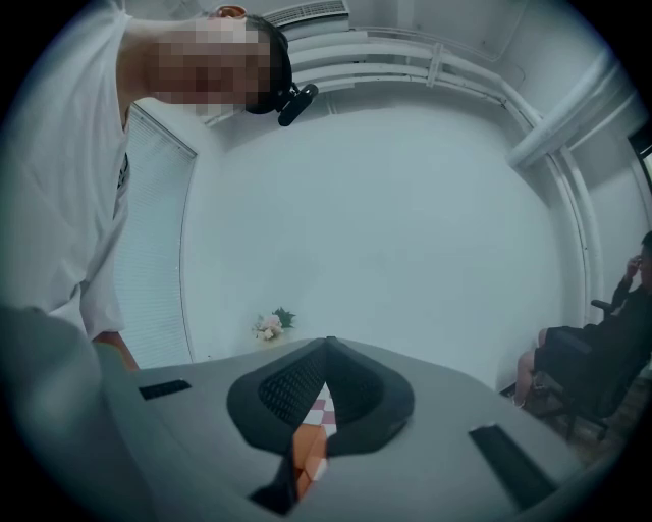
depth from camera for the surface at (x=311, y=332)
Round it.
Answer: 33in.
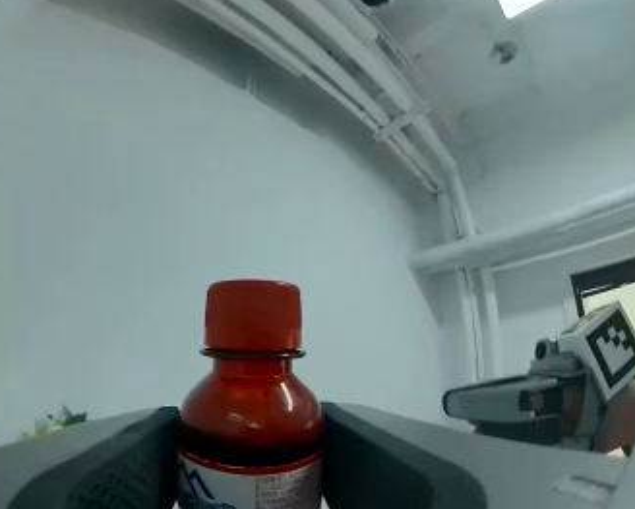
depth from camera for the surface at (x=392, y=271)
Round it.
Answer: 83in.
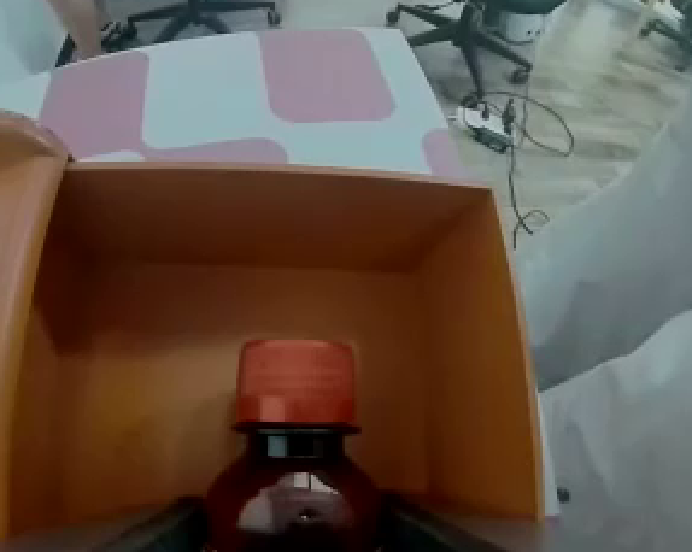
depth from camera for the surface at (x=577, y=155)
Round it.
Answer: 55in.
